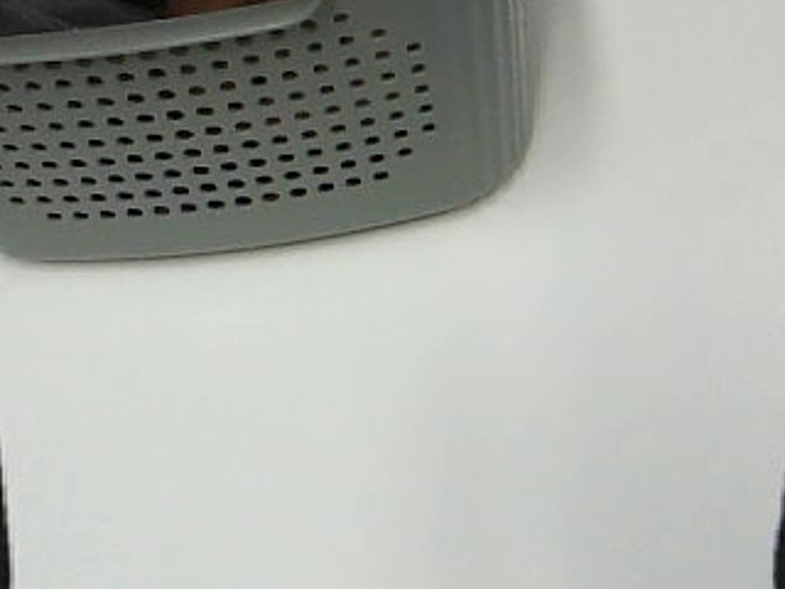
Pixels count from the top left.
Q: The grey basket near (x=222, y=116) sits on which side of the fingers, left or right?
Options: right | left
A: left
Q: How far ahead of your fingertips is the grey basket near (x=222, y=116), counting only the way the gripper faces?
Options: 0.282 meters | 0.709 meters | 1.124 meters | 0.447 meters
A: 0.282 meters
